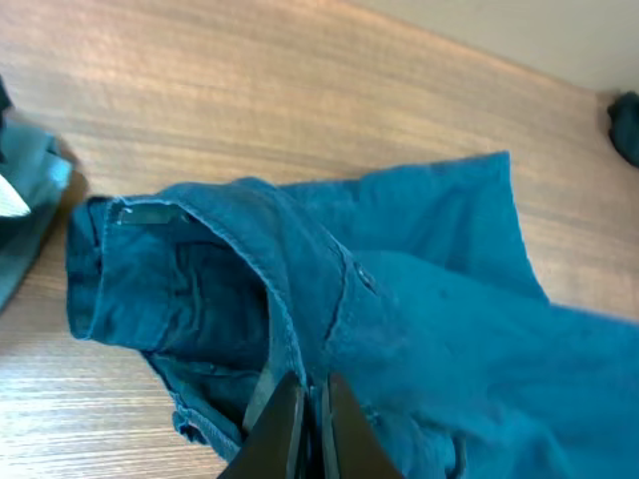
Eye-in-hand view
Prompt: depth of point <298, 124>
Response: 0.433 metres

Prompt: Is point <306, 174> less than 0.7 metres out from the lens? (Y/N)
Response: Y

